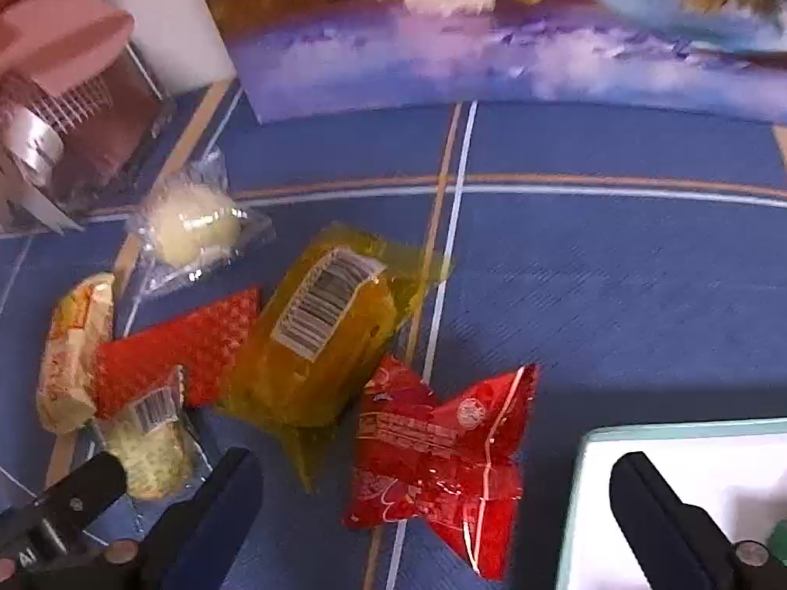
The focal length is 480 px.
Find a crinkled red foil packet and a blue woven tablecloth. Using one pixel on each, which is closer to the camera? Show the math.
Crinkled red foil packet: pixel (447, 464), depth: about 14.3 cm
Blue woven tablecloth: pixel (618, 270), depth: about 20.7 cm
Compare the depths: 14.3 < 20.7
Answer: crinkled red foil packet
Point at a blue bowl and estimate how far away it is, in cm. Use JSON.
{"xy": [695, 13], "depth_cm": 18.7}
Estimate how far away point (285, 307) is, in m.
0.18
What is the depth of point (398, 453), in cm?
14.4
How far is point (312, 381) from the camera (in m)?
0.18
